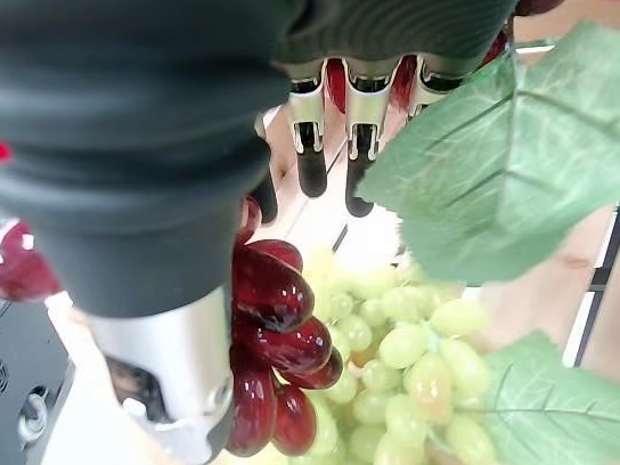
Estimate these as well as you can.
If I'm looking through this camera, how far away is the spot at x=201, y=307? ~6.7cm.
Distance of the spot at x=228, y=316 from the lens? ~7.6cm.
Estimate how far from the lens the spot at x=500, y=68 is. ~8.6cm.
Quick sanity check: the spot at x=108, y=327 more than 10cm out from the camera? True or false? False.
